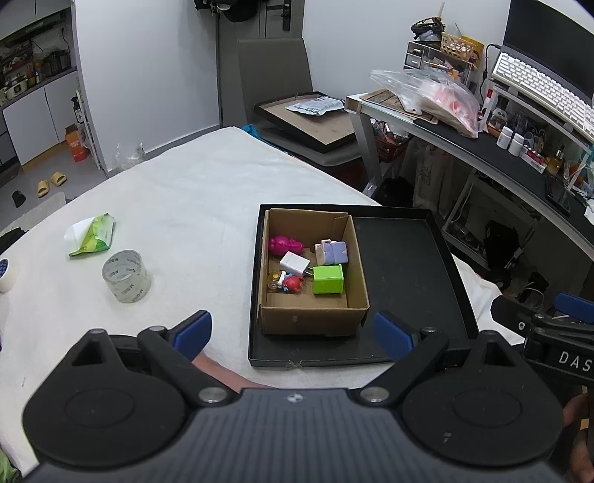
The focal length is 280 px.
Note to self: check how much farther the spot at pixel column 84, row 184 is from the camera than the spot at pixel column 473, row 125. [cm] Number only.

92.9

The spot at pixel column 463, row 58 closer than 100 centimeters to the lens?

Yep

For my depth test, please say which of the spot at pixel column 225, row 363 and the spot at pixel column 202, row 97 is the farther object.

spot at pixel column 202, row 97

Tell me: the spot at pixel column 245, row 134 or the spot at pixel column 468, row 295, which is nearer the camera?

spot at pixel column 468, row 295

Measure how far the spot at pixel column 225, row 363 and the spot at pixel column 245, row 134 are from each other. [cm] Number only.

76.1

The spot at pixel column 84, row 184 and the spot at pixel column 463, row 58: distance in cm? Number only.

211.8

